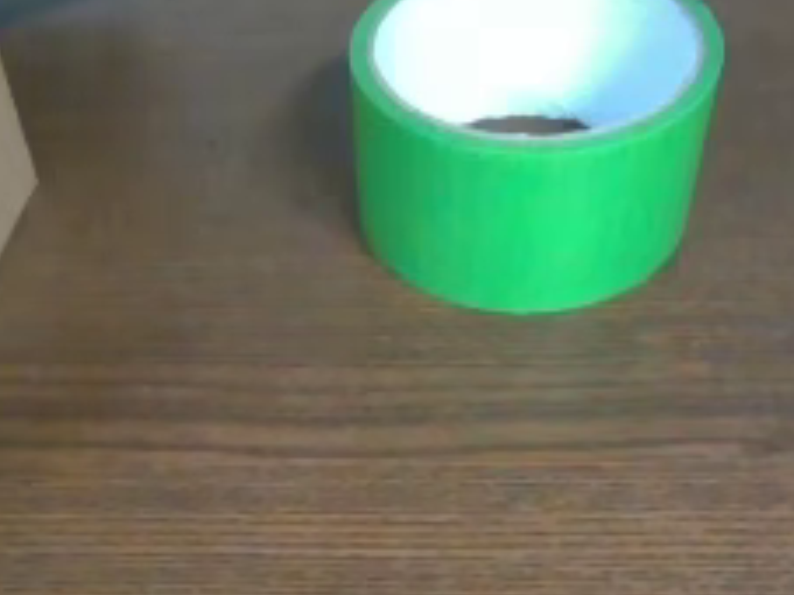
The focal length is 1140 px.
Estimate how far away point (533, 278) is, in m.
0.28
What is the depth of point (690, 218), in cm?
30.6
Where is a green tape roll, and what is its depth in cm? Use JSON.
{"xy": [540, 36], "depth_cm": 31.8}
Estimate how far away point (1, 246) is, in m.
0.33
